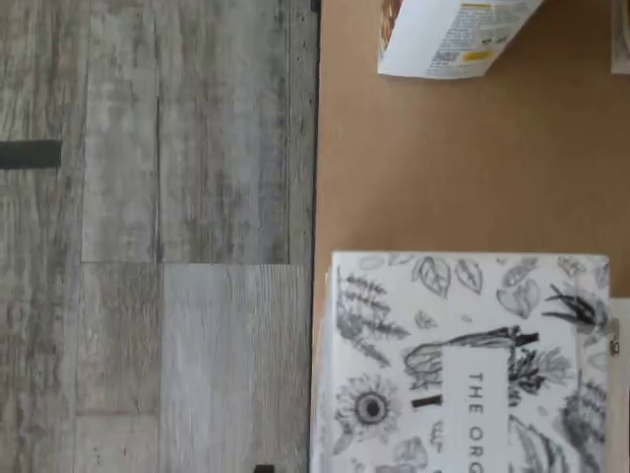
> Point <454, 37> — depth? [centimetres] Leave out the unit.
26.7
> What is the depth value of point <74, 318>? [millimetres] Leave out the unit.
385
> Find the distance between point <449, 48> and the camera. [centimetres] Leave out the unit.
28.0
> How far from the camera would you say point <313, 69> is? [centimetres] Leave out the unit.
40.3
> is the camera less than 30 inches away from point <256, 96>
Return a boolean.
True
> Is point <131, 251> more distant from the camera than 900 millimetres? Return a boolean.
False
